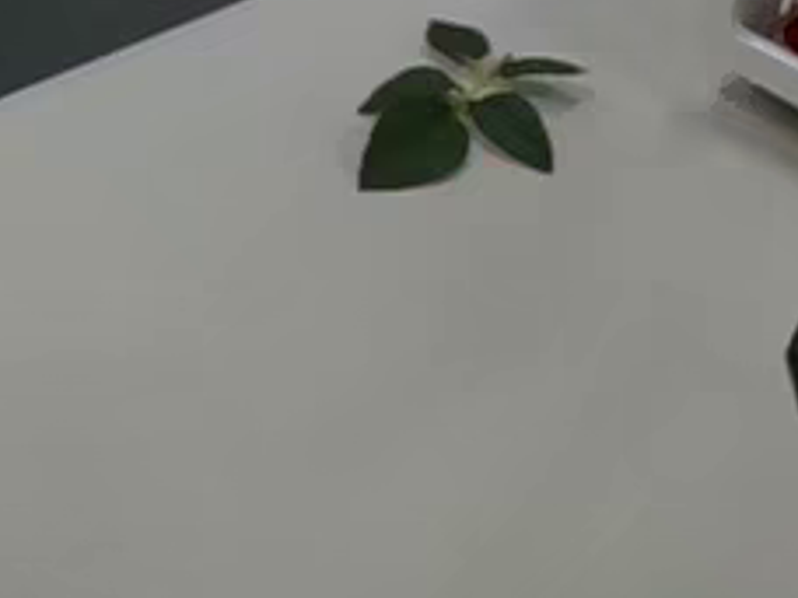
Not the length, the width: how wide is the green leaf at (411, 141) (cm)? 4.8 cm.
